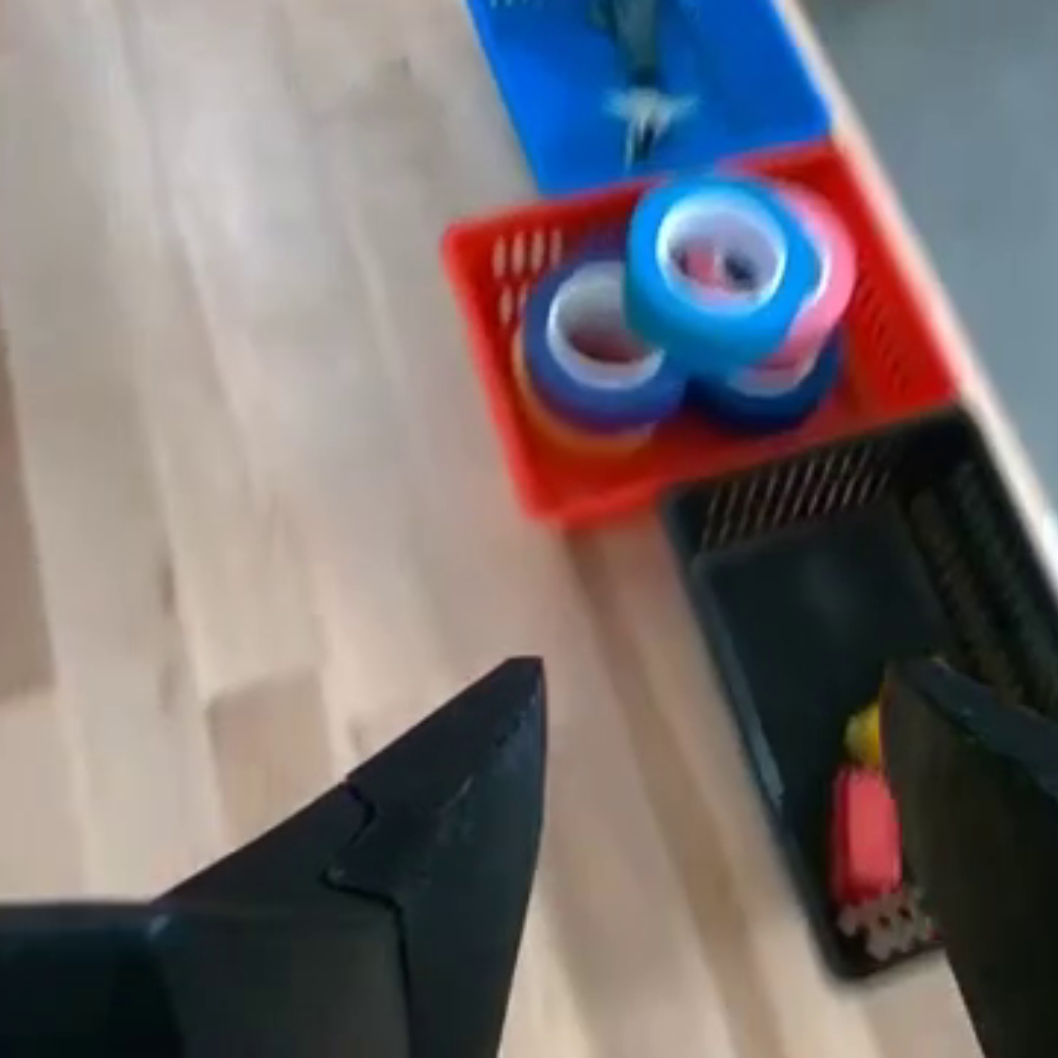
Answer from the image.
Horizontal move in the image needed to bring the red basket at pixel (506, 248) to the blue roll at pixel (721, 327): right.
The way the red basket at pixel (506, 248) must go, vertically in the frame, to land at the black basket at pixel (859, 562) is down.
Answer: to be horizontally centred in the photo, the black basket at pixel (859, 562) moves left.
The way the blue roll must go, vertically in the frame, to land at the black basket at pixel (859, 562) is down.
